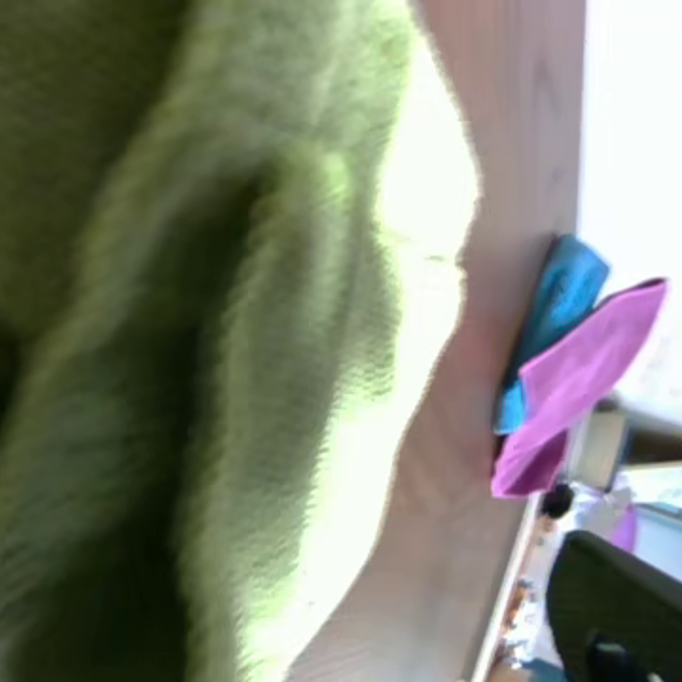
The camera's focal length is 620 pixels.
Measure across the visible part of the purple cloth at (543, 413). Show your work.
Actual span ~ 22.3 cm
Edge pixels: (493, 491), (625, 290)
Apparent span = sqrt((625 - 493)**2 + (491 - 290)**2) = 240 px
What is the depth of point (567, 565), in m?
0.09
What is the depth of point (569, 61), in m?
0.40
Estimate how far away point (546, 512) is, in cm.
128.3
